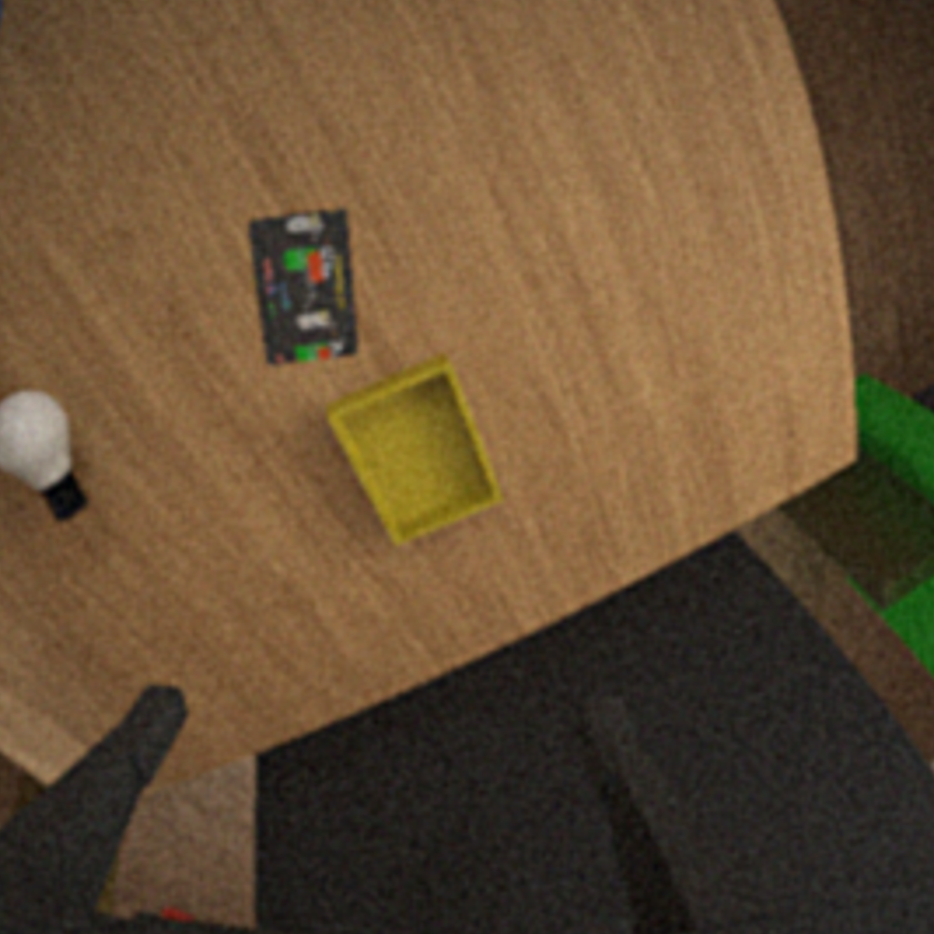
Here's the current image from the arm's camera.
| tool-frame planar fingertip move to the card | 5.8 cm left, then 9.9 cm up. |
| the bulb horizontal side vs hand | Left. |
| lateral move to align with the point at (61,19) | 18.3 cm left. |
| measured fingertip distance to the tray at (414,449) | 27.0 cm. |
